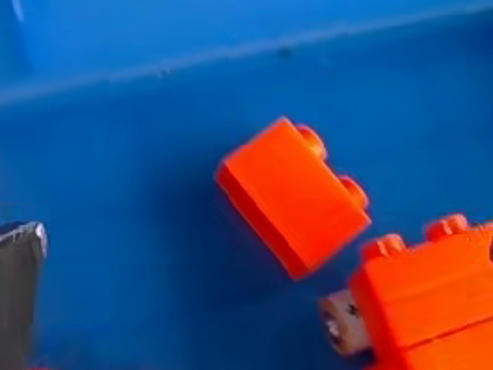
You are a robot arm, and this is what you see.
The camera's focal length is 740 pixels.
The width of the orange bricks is 2 cm.
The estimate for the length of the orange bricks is 3 cm.
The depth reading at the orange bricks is 16 cm.
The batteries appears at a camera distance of 16 cm.
